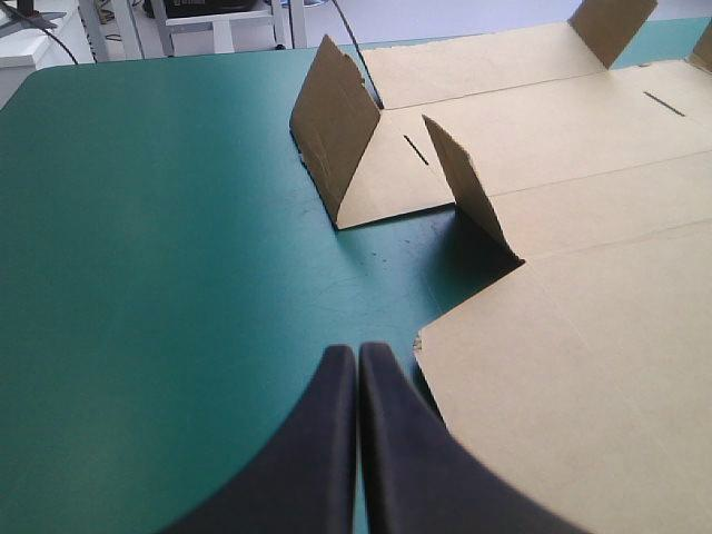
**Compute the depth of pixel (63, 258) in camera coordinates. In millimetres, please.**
415 millimetres, roughly.

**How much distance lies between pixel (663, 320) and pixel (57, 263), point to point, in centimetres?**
My estimate is 42.1 centimetres.

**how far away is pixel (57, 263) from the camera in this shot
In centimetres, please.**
41.1 centimetres or so.

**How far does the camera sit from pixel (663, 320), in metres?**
Estimated at 0.352 metres.

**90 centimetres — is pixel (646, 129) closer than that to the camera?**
Yes.

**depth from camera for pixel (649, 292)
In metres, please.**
About 0.372 metres from the camera.

